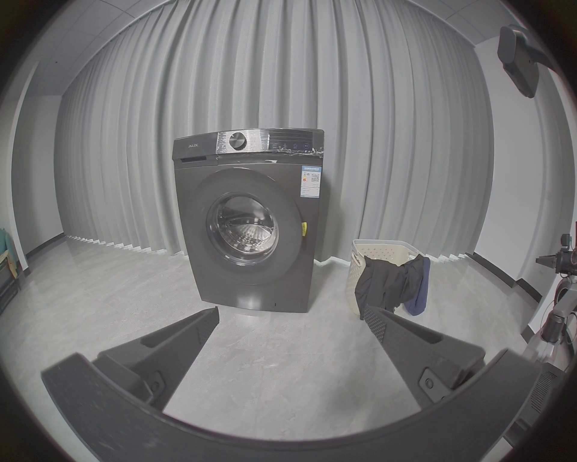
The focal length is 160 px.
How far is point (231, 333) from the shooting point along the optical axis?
627 mm

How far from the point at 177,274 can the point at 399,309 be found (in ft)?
4.891

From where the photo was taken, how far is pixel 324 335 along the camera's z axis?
2.088 ft

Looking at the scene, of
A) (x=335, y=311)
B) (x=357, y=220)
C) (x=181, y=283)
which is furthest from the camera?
(x=357, y=220)

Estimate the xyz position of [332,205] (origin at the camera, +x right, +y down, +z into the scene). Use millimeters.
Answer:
(312, -175, 1079)

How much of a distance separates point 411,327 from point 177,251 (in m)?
1.627

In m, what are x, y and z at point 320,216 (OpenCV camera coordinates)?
(0.236, -0.103, 1.130)

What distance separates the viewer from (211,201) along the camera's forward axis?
1.807ft

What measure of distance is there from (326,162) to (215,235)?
0.832m

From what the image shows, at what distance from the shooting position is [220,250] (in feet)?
2.118

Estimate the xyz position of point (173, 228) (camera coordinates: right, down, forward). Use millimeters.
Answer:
(-1020, -13, 1197)

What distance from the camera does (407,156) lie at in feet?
3.054

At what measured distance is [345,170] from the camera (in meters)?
1.067

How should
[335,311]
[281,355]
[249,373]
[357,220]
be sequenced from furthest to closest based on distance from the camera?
[357,220], [335,311], [281,355], [249,373]

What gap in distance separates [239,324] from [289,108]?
52.57 inches

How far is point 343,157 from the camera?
3.345ft

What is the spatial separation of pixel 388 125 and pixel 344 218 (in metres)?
0.770

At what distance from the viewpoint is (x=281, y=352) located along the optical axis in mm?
557

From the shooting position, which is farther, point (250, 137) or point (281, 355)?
point (281, 355)

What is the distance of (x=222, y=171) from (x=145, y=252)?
1.463 metres

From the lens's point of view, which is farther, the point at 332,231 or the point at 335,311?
the point at 332,231

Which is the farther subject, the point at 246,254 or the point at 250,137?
the point at 246,254

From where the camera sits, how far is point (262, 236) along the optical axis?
2.228ft
